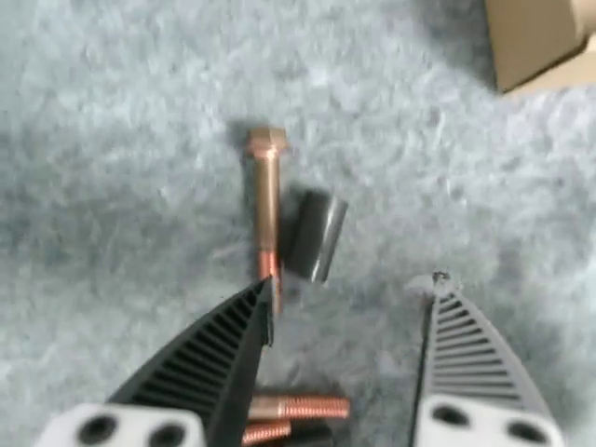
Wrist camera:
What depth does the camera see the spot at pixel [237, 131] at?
~0.172 metres

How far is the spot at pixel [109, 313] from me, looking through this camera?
~0.170 metres

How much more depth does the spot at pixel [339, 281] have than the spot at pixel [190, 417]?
~0.100 metres

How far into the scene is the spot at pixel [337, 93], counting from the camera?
~0.173 metres

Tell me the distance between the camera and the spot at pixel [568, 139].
~0.176 metres

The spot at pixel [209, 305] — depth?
~0.171 metres

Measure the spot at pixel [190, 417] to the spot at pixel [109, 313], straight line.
~0.112 metres

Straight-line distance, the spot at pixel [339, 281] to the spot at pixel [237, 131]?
~0.074 metres

